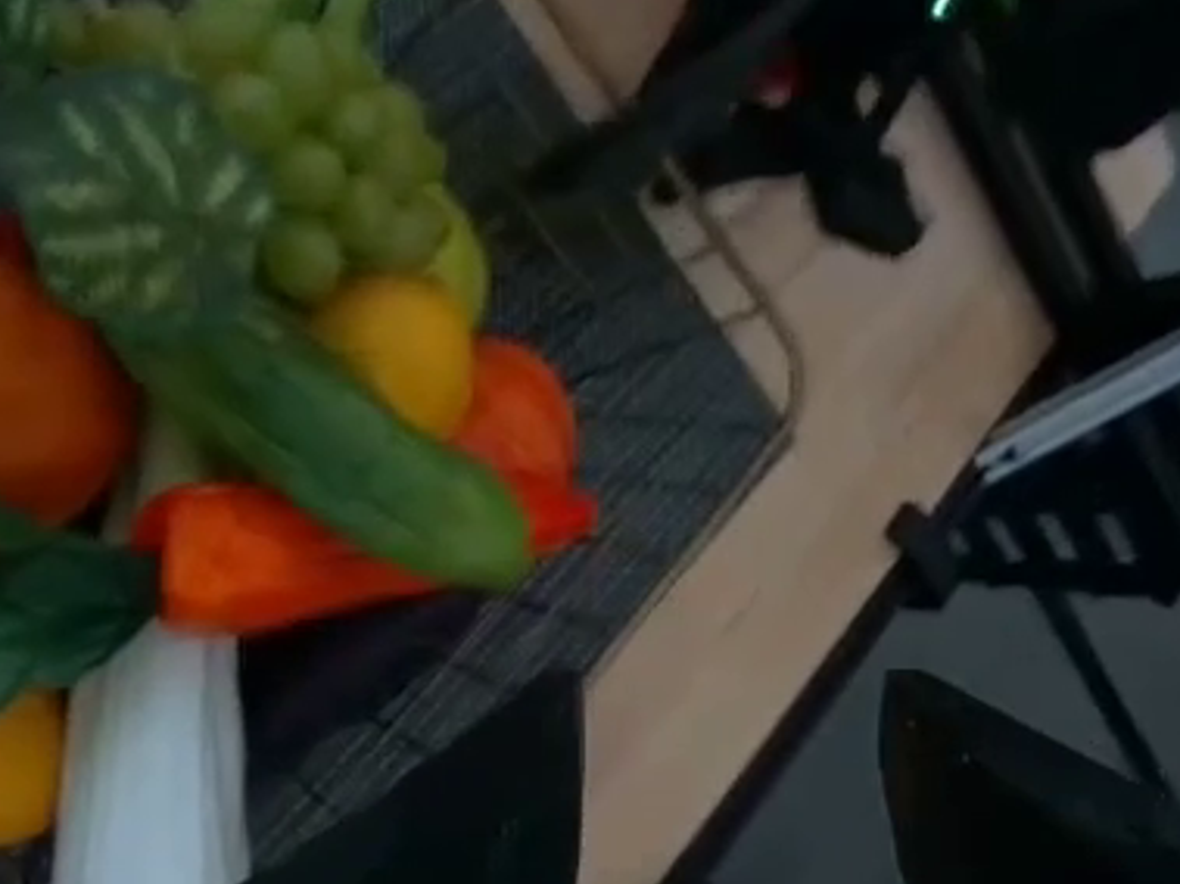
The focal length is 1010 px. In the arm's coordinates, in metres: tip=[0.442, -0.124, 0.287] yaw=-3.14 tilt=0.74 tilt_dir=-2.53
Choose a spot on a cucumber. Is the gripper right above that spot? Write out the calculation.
Cucumber: at (263, 396)
Where the gripper would land: (225, 641)
Gap right in the image ~ -0.008 m (measured in the arm's xy plane; from this camera angle, the point appears right of the landing spot)
Gap up in the image ~ 0.059 m
Image right, in the arm's axes = (cos(yaw), sin(yaw)) = (cos(-3.14), sin(-3.14)) = (-1.000, -0.002)
Image up, in the arm's axes = (-sin(yaw), cos(yaw)) = (0.002, -1.000)
Move = gap right * image right + gap up * image up = -0.008 * (-1.000, -0.002) + 0.059 * (0.002, -1.000) = (0.008, -0.059) m
Goal = tip + move = (0.442, -0.124) + (0.008, -0.059) = (0.450, -0.183) m
Length of the move = sqrt(0.008**2 + (-0.059)**2) = 0.060 m
Lined up (within 0.02 m)? 0.060 >= 0.02, so no
